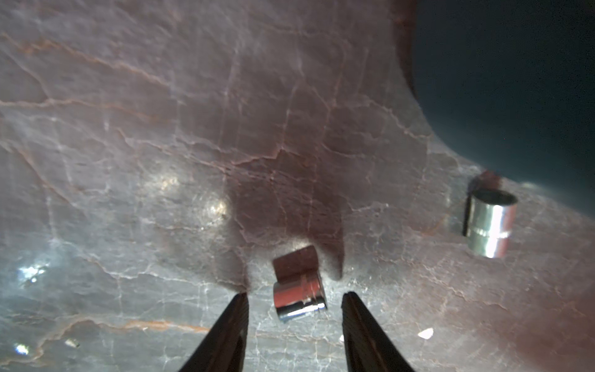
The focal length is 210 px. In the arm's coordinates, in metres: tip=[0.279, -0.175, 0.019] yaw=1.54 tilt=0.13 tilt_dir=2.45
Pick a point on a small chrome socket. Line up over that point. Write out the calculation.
Small chrome socket: pixel (299, 291)
Where the gripper would land: (295, 303)
Gap right in the image ≈ 0.002 m
Gap up in the image ≈ 0.008 m
Image right, in the arm's axes = (cos(yaw), sin(yaw)) = (cos(1.54), sin(1.54)) = (0.031, 1.000)
Image up, in the arm's axes = (-sin(yaw), cos(yaw)) = (-1.000, 0.031)
Move = gap right * image right + gap up * image up = 0.002 * (0.031, 1.000) + 0.008 * (-1.000, 0.031) = (-0.008, 0.002) m
Target = tip + move = (0.279, -0.175) + (-0.008, 0.002) = (0.271, -0.173) m
Length of the move = sqrt((-0.008)^2 + 0.002^2) = 0.008 m
Lined up before the move (within 0.02 m)? 0.008 < 0.02, so yes
